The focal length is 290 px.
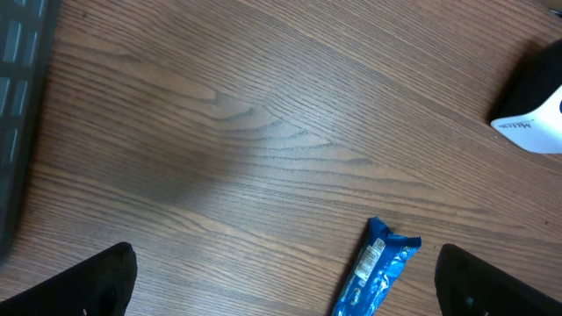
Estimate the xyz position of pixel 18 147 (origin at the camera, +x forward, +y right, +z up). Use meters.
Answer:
(0.227, -0.212, 0.009)

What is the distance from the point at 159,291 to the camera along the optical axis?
29.8 cm

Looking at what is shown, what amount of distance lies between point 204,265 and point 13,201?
0.589 ft

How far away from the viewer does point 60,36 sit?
24.8 centimetres

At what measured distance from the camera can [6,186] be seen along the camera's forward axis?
22.7cm

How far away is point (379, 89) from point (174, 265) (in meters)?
0.293

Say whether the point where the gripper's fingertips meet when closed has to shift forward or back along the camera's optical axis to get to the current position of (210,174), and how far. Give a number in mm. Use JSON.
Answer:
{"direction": "forward", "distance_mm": 197}

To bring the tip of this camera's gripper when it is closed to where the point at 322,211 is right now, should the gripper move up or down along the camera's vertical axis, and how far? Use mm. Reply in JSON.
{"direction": "down", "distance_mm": 26}

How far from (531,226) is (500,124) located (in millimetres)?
170

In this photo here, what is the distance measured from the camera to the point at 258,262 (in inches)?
12.45

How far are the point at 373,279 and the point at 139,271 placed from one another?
284 mm

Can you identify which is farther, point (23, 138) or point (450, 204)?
point (450, 204)

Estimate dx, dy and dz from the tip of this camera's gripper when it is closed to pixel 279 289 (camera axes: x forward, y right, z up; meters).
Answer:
(0.231, -0.002, -0.116)

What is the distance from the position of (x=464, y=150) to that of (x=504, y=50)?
13.0 cm

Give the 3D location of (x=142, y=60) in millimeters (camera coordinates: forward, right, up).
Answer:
(264, -130, 92)

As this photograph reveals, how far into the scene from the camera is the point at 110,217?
27.7 cm

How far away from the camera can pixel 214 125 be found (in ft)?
0.938

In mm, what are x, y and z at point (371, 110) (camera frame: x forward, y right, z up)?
(319, 100, 55)

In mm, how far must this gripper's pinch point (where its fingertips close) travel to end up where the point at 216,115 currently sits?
215

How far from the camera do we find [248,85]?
0.287 metres

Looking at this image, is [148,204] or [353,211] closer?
[148,204]

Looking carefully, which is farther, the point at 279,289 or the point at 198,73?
the point at 279,289

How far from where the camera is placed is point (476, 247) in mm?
378

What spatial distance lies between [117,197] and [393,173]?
29.9cm

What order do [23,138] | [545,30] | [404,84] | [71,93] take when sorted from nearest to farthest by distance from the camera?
[23,138] < [71,93] < [404,84] < [545,30]

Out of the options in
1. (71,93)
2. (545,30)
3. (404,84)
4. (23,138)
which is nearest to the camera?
(23,138)

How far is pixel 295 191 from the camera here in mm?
313
